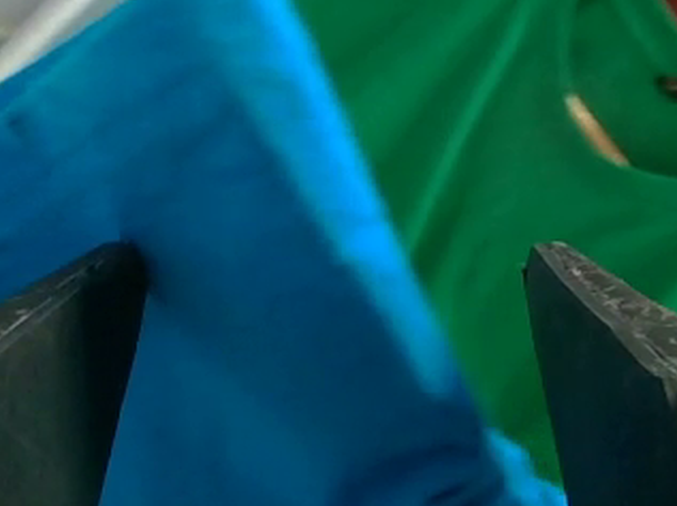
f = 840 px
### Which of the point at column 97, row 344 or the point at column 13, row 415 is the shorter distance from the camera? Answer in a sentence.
The closer one is the point at column 13, row 415.

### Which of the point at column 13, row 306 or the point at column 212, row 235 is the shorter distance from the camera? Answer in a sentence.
The closer one is the point at column 13, row 306.

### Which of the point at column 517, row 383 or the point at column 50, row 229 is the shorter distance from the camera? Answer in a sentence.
The closer one is the point at column 50, row 229.

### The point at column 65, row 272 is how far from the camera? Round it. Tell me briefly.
Somewhere near 13cm.

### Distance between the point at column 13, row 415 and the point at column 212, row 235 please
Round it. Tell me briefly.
5cm

